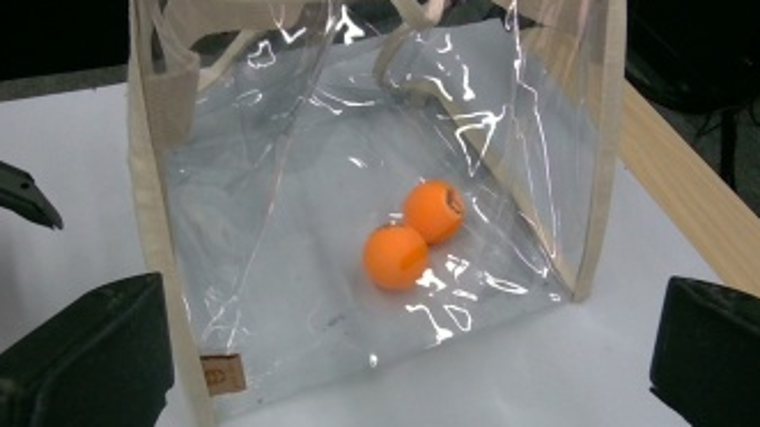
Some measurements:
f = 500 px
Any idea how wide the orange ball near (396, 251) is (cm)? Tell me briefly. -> The orange ball near (396, 251) is approximately 4.0 centimeters in width.
